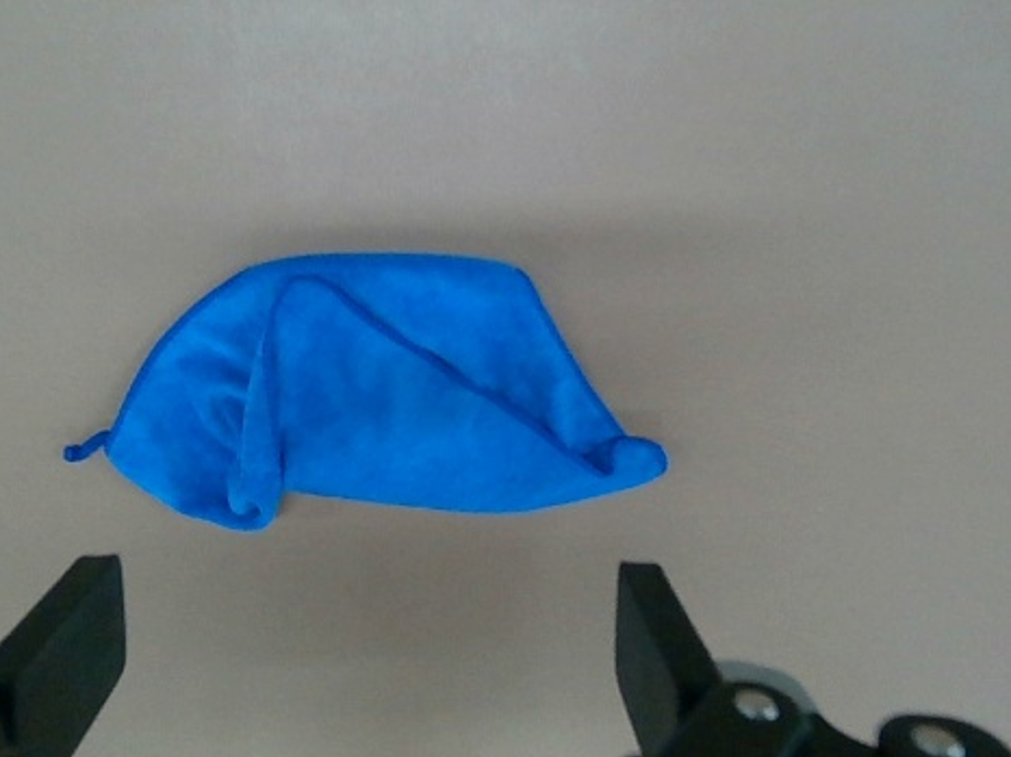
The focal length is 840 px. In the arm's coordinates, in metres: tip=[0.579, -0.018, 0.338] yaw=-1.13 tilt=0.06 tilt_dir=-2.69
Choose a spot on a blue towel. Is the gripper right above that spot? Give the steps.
Blue towel: at (372, 378)
Where the gripper would land: (408, 275)
Error right in the picture: about -0.024 m
Error up in the picture: about -0.064 m
Picture right, in the arm's axes = (cos(yaw), sin(yaw)) = (cos(-1.13), sin(-1.13)) = (0.427, -0.904)
Picture up, in the arm's axes = (-sin(yaw), cos(yaw)) = (0.904, 0.427)
Move = error right * picture right + error up * picture up = -0.024 * (0.427, -0.904) + (-0.064) * (0.904, 0.427) = (-0.068, -0.006) m
New position = tip + move = (0.579, -0.018) + (-0.068, -0.006) = (0.511, -0.024) m
Length of the move = sqrt((-0.068)^2 + (-0.006)^2) = 0.068 m
Lined up (within 0.02 m)? 0.068 >= 0.02, so no
